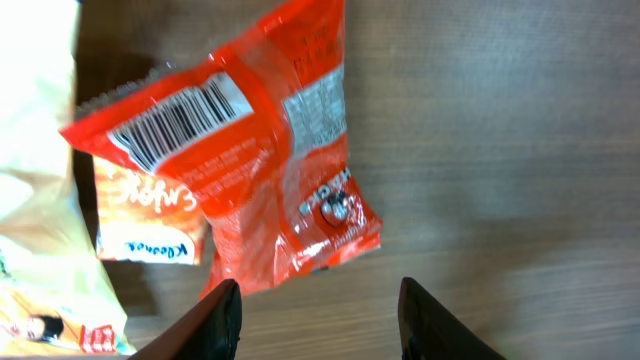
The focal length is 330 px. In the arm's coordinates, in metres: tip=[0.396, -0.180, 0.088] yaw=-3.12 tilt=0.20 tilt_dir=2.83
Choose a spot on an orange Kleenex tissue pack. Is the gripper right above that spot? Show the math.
Orange Kleenex tissue pack: at (232, 128)
Going straight down, the gripper lands at: (293, 192)
Offset right in the picture: about -0.021 m
Offset up in the picture: about 0.038 m
Picture right, in the arm's axes = (cos(yaw), sin(yaw)) = (cos(-3.12), sin(-3.12)) = (-1.000, -0.022)
Picture up, in the arm's axes = (-sin(yaw), cos(yaw)) = (0.022, -1.000)
Move = offset right * picture right + offset up * picture up = -0.021 * (-1.000, -0.022) + 0.038 * (0.022, -1.000) = (0.022, -0.038) m
Target = tip + move = (0.396, -0.180) + (0.022, -0.038) = (0.418, -0.218) m
Length of the move = sqrt(0.022^2 + (-0.038)^2) = 0.044 m
Lined up (within 0.02 m)? 0.044 >= 0.02, so no
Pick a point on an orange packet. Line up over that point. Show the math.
Orange packet: at (152, 231)
Going straight down, the gripper lands at: (293, 192)
Offset right in the picture: about -0.066 m
Offset up in the picture: about -0.022 m
Picture right, in the arm's axes = (cos(yaw), sin(yaw)) = (cos(-3.12), sin(-3.12)) = (-1.000, -0.022)
Picture up, in the arm's axes = (-sin(yaw), cos(yaw)) = (0.022, -1.000)
Move = offset right * picture right + offset up * picture up = -0.066 * (-1.000, -0.022) + (-0.022) * (0.022, -1.000) = (0.066, 0.023) m
Target = tip + move = (0.396, -0.180) + (0.066, 0.023) = (0.462, -0.157) m
Length of the move = sqrt(0.066^2 + 0.023^2) = 0.070 m
Lined up to begin with (within 0.02 m)? 0.070 >= 0.02, so no
